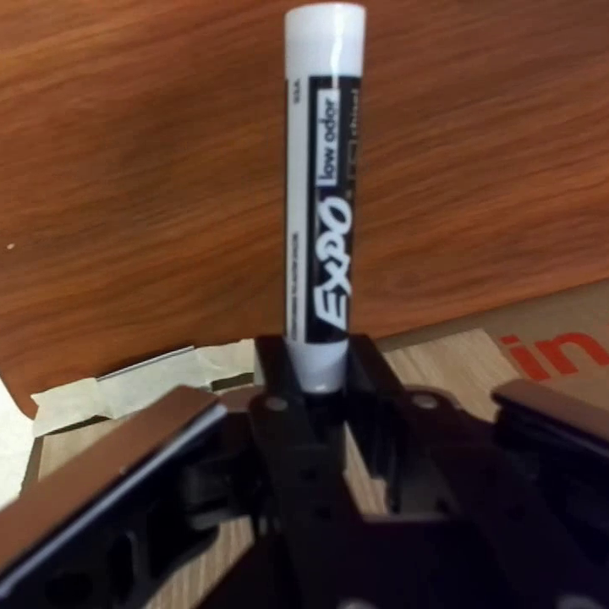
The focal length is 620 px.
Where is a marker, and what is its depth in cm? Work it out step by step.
Pixel: (325, 26)
Opposite edges: (286, 198), (354, 198)
Size in the image = 354 − 286 = 68 px
Real size ≈ 1.5 cm
Distance from the camera = focal length × real size ÷ size in the image = 620 × 1.5 ÷ 68 = 13.7 cm
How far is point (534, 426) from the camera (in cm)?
11.7
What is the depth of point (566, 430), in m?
0.114
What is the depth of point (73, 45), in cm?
21.8
